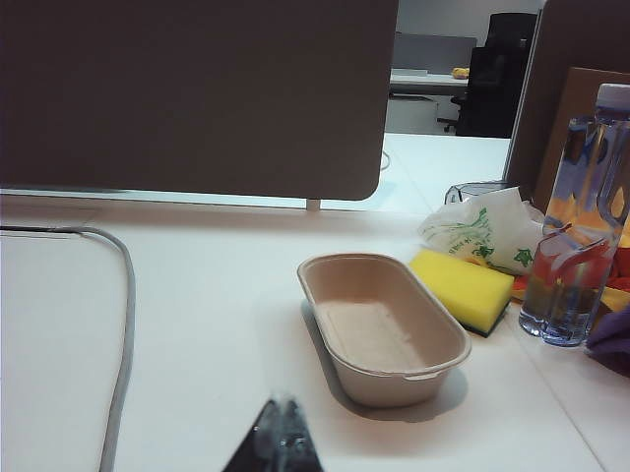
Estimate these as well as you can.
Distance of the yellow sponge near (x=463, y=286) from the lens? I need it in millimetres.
That's 437 mm.
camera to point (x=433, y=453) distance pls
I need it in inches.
About 11.7 in from the camera.
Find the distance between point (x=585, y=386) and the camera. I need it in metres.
Maybe 0.362 m.
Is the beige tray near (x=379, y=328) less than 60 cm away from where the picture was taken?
Yes
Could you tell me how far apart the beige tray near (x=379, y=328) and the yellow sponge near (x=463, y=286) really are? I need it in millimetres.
Around 93 mm.
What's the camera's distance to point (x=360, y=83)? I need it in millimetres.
It's 623 mm away.
